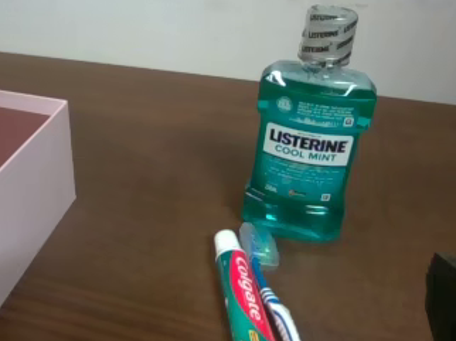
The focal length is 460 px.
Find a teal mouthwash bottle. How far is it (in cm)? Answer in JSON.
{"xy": [319, 95], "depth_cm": 29.7}
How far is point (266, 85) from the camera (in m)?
0.315
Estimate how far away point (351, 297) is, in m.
0.311
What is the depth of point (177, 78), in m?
0.627
